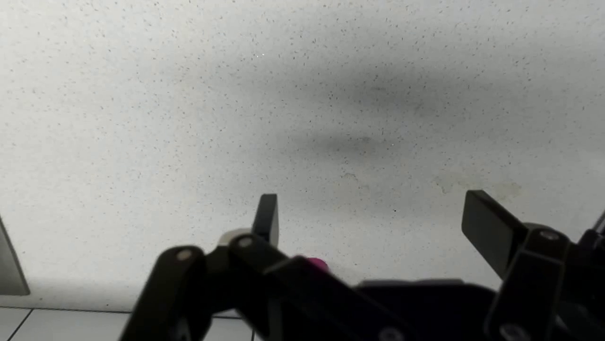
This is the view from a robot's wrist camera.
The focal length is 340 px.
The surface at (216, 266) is 344 mm above the work surface.
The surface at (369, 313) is 376 mm above the work surface.
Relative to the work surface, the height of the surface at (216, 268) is 346 mm.
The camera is 425 mm above the work surface.
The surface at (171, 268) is 353 mm above the work surface.
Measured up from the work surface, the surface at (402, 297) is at 365 mm.
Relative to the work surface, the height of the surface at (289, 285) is 365 mm.
